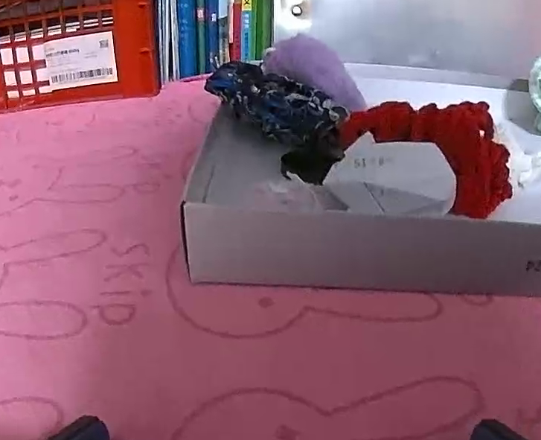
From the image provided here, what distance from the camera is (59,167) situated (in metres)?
0.33

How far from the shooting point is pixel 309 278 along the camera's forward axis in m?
0.21

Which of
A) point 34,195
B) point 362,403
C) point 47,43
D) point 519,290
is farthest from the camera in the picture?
point 47,43

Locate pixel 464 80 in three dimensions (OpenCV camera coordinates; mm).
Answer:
(141, -107, 386)

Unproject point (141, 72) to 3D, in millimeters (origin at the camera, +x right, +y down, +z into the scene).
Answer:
(-106, -123, 440)

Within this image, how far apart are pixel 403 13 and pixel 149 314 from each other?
34.7 centimetres

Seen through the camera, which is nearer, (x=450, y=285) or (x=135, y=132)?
(x=450, y=285)

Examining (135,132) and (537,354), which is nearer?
(537,354)

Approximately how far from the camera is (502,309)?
203 millimetres

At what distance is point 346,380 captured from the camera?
0.17 m

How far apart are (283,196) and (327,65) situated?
4.18 inches

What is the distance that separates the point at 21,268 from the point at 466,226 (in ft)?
0.62

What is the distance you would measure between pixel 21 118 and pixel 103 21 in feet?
0.34

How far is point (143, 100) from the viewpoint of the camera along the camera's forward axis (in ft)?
1.42

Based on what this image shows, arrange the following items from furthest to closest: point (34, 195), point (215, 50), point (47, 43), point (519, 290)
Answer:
point (215, 50) > point (47, 43) > point (34, 195) > point (519, 290)

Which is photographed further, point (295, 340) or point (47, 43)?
point (47, 43)

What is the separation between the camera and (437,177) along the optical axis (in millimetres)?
234

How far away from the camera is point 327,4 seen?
42.7 cm

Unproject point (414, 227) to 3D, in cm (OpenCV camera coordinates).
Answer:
(5.2, 0.2, 19.6)

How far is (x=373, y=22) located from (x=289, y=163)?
0.20 metres

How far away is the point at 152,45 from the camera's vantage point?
1.412 ft

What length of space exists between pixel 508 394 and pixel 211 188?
15.4 cm

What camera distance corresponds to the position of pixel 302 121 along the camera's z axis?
30.1cm
